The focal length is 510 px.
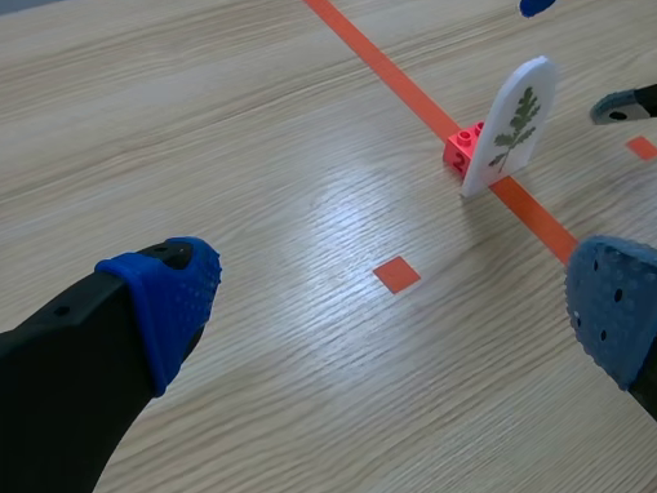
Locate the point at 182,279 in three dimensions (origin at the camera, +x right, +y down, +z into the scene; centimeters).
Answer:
(-2.9, 0.7, 10.4)

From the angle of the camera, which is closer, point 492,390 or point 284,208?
point 492,390

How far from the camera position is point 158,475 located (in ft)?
0.739

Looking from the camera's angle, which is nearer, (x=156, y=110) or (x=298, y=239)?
(x=298, y=239)

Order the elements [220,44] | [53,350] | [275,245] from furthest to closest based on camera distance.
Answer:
1. [220,44]
2. [275,245]
3. [53,350]

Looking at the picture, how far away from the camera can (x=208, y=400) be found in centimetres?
24.3

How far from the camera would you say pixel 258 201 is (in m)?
0.310

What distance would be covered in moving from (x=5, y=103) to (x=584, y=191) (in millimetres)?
394

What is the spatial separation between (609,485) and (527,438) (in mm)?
40

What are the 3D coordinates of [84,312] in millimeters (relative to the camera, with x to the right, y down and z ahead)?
(-38, 10, 82)

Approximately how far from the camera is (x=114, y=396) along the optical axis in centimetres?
8.8

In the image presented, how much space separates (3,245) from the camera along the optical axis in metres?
0.291

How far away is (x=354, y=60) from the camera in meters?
0.386

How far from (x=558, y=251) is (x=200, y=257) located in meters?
0.242

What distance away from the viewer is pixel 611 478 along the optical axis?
22.3 cm

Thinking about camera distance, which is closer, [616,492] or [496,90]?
[616,492]

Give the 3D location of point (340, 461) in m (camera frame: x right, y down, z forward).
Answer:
(0.005, 0.096, 0.228)

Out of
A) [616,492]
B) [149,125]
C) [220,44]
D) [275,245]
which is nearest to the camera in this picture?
[616,492]

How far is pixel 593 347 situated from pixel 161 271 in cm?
8.9

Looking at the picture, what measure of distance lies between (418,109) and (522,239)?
0.122 m

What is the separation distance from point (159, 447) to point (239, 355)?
0.054 m

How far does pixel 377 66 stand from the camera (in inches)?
15.05

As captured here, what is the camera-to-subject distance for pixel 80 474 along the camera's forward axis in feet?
0.269
